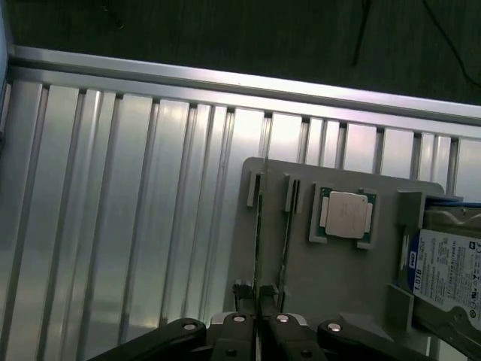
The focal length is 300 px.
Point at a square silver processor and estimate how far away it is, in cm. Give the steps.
Location: (348, 207)
Edge pixels: (343, 237), (350, 193)
Apparent size = √((350 - 343)² + (237 - 193)²) = 45 px
Physical size ≈ 4.2 cm
Distance = focal length · physical size / apparent size = 300 · 4.2 / 45 = 28.0 cm
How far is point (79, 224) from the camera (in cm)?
30.4
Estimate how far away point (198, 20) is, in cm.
117.5
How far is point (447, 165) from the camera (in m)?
0.31
